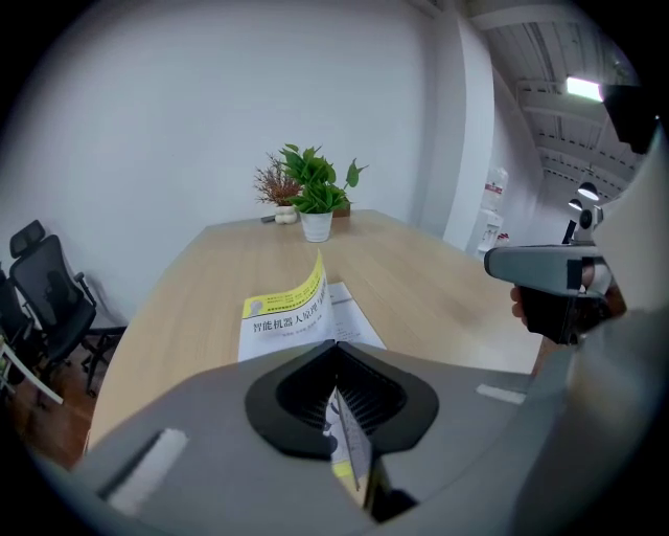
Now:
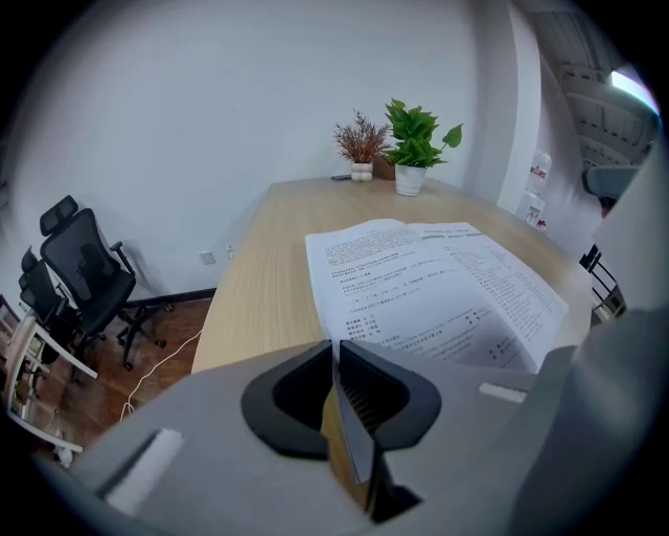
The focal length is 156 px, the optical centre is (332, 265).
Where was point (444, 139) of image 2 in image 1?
[347, 178]
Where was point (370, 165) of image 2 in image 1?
[291, 208]
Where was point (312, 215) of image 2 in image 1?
[198, 278]
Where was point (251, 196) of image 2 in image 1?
[190, 237]
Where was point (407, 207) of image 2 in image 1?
[294, 262]
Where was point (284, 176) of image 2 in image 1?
[219, 218]
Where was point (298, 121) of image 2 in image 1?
[228, 165]
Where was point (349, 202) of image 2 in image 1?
[242, 259]
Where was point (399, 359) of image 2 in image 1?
on the gripper
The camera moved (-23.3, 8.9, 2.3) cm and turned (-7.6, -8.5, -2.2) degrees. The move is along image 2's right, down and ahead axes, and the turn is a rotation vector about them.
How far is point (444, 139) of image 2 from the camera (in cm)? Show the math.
Match in image 1: (347, 178)
Lens distortion: too large to triangulate
Estimated depth ≈ 34.0 cm
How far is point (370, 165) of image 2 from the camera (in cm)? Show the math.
Match in image 1: (291, 208)
Lens distortion: too large to triangulate
Estimated depth ≈ 59.7 cm
